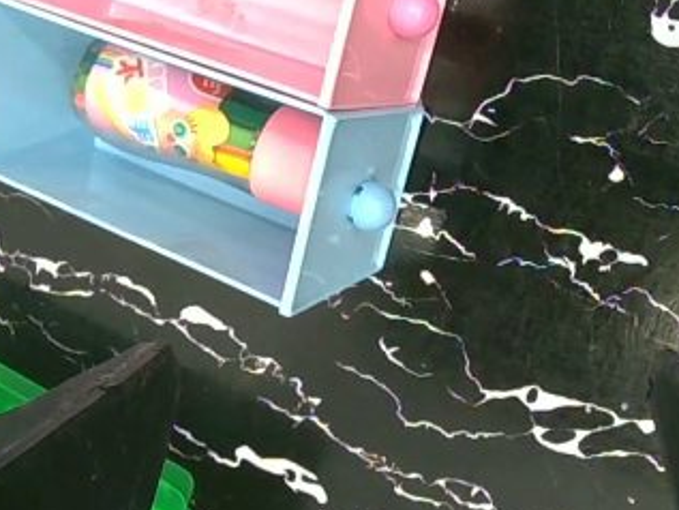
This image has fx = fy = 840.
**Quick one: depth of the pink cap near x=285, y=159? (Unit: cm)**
32.6

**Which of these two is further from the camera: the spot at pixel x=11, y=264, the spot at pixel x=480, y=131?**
spot at pixel x=11, y=264

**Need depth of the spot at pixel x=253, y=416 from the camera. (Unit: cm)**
41.0

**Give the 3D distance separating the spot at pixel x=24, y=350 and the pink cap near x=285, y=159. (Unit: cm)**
23.2

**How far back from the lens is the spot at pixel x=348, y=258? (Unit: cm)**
33.0

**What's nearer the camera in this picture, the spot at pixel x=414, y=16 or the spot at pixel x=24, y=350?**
spot at pixel x=414, y=16

